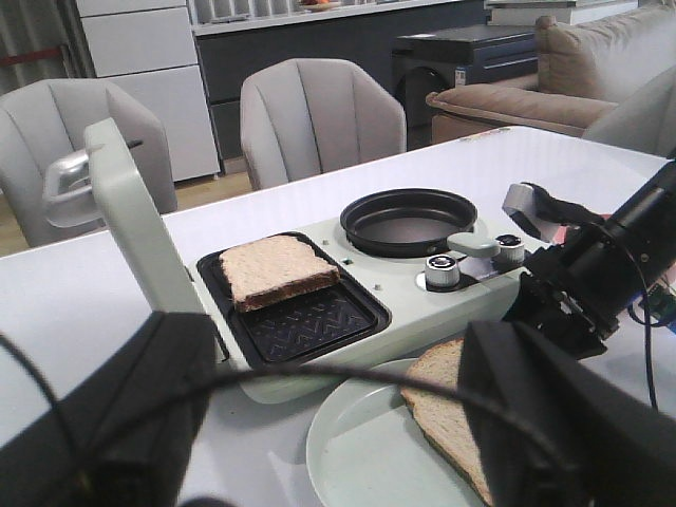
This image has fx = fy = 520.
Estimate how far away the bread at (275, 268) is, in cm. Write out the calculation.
Actual span ≈ 9.6 cm
Endpoints: (230, 283), (316, 255)
Span in pixels = √((316 - 230)² + (283 - 255)²) = 90 px
Depth = focal length × actual span / span in pixels = 520 × 9.6 / 90 = 55.5 cm
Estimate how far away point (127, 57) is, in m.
3.04
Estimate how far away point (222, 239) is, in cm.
79.9
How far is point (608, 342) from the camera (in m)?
0.50
